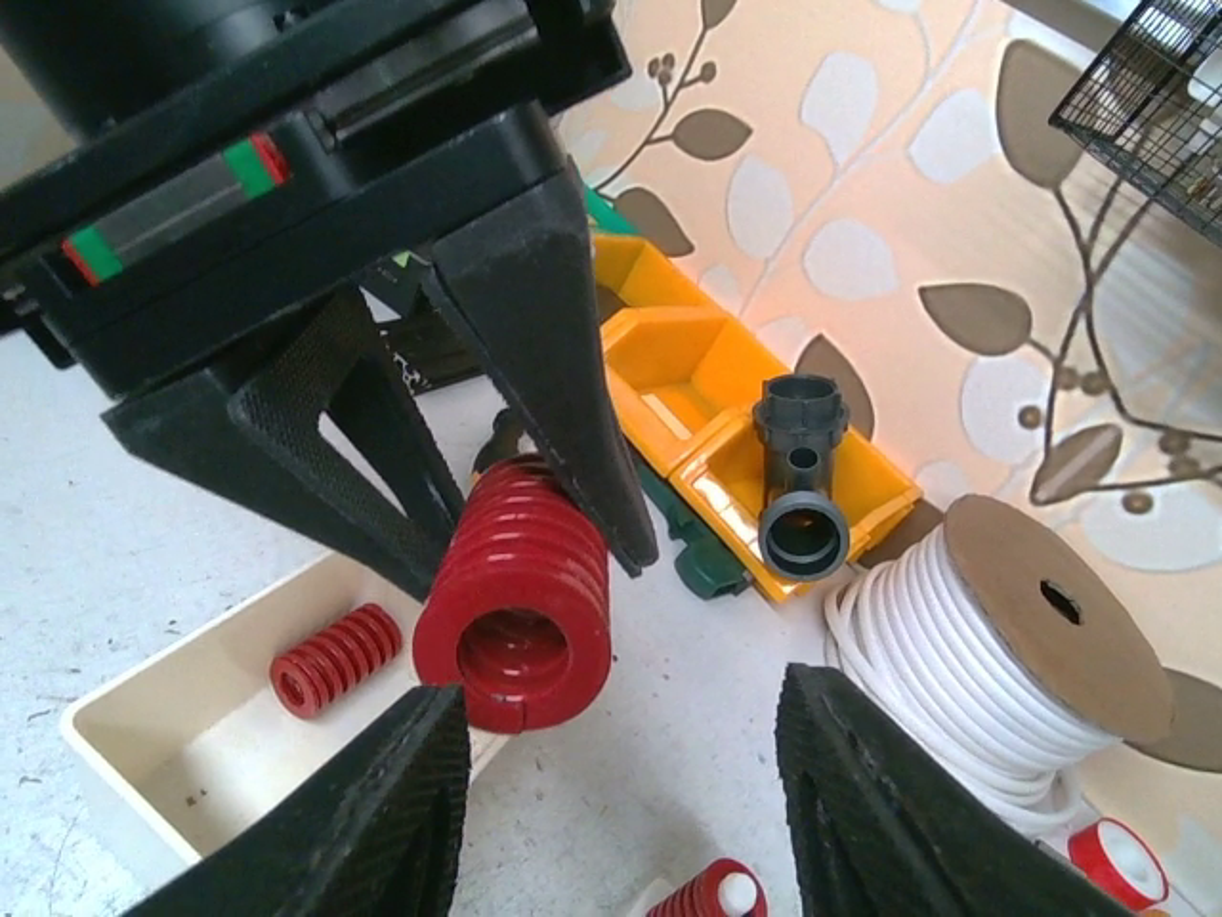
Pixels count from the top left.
Check whether the small red spring measures more than 2 inches from side to side.
1: Yes 2: No
Answer: 2
quick check: the small red spring or the black pipe fitting closer to cam?
1: the black pipe fitting 2: the small red spring
Answer: 2
What depth would a depth sensor at the camera report for the beige tray?
1: 2.8 inches 2: 5.7 inches 3: 11.3 inches 4: 22.5 inches
Answer: 3
